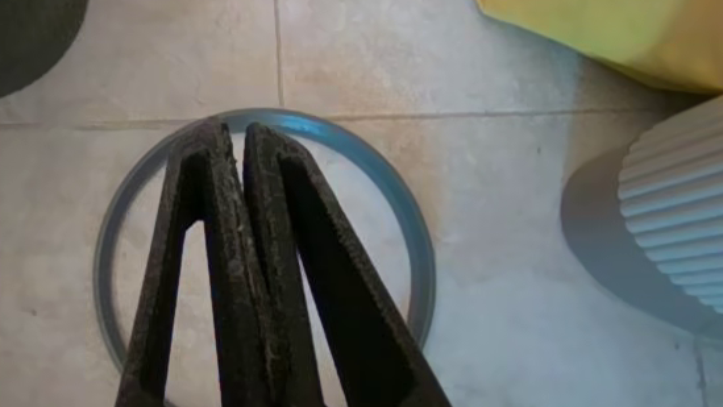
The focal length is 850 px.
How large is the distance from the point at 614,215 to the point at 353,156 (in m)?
0.182

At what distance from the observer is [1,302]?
592 mm

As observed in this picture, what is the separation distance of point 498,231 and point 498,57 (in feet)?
0.446

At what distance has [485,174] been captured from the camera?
2.241 ft

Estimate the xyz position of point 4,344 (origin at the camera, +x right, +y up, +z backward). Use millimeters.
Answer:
(-261, -105, -588)

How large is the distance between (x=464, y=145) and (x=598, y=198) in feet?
0.342

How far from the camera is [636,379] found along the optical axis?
0.690 m

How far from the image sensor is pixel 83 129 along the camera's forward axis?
2.040ft

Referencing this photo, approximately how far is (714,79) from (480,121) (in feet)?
0.534

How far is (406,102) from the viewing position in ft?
2.223

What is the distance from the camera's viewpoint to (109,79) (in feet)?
2.070

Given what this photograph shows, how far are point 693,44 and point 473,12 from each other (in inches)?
6.77

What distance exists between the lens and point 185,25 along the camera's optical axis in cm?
64.9

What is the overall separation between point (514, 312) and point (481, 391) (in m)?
0.064

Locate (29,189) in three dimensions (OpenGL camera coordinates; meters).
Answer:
(-0.250, 0.011, -0.607)

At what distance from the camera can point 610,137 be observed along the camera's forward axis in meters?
0.707

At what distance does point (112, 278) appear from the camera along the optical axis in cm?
60.9

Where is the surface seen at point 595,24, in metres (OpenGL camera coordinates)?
(0.154, 0.123, -0.620)
